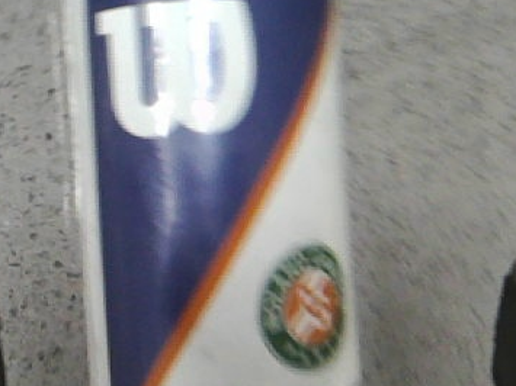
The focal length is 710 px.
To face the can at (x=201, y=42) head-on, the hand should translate 1.1 cm to the left and 3.6 cm up.
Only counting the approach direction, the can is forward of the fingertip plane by 5.6 cm.
